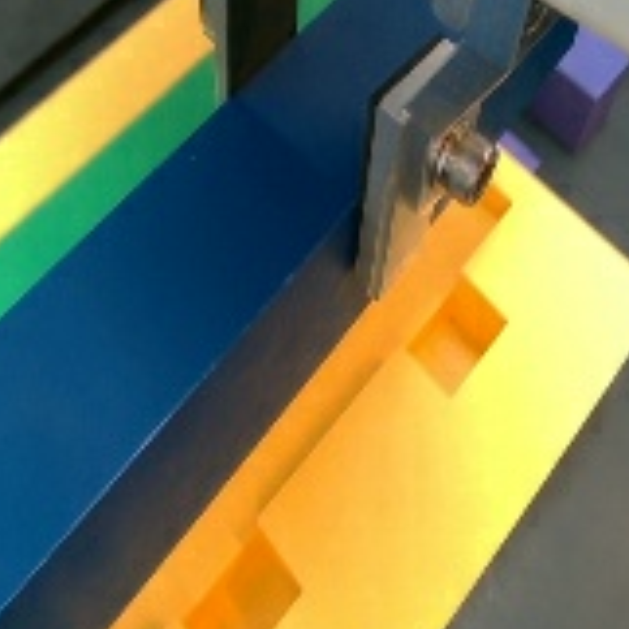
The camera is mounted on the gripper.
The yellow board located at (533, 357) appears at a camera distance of 22.0cm.
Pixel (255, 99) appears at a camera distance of 13.6cm.
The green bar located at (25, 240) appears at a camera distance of 20.6cm.
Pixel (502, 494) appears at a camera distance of 20.1cm.
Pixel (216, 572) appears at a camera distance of 20.1cm.
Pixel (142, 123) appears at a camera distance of 22.5cm.
